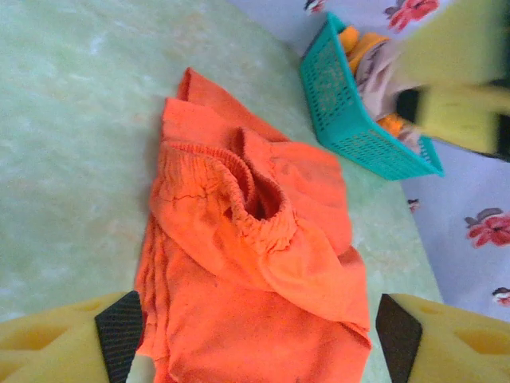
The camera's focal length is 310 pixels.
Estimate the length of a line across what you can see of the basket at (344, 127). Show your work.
Actual size ≈ 33.4 cm
Opposite edges: (307, 50), (403, 178)
Size in pixels = √((403 − 307)² + (178 − 50)²) = 160 px
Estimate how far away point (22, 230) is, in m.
0.20
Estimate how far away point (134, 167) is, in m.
0.28
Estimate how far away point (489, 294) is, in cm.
65.1
